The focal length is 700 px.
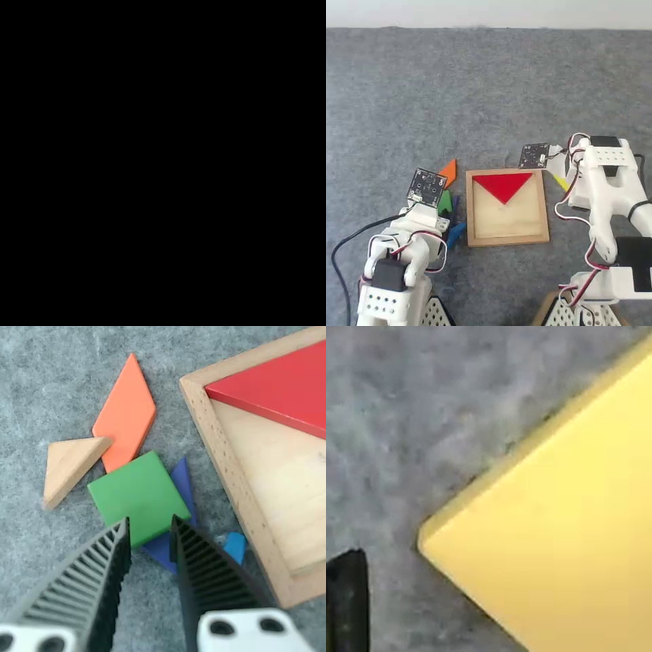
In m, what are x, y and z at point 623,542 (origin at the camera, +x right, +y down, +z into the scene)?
(0.022, 0.009, 0.118)

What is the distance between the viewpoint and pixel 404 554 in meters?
0.136

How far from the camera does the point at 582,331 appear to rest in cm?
11.7

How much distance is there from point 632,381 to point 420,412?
36 millimetres

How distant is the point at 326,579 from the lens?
113 mm

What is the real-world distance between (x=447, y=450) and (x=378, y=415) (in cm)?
1.4

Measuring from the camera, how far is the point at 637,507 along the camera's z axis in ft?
0.380

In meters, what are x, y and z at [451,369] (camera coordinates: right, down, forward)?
(-0.006, -0.020, 0.119)

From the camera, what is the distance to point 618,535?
11.7cm

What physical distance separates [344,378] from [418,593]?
0.047 m

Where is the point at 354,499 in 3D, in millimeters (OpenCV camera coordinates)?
(-25, 2, 130)

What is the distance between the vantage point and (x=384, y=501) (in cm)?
13.1

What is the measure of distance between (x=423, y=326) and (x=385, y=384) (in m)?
0.012

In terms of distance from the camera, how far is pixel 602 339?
0.118 m

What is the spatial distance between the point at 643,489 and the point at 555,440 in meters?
0.016

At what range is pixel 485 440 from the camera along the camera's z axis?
0.126 metres

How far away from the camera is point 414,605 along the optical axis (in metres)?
0.142
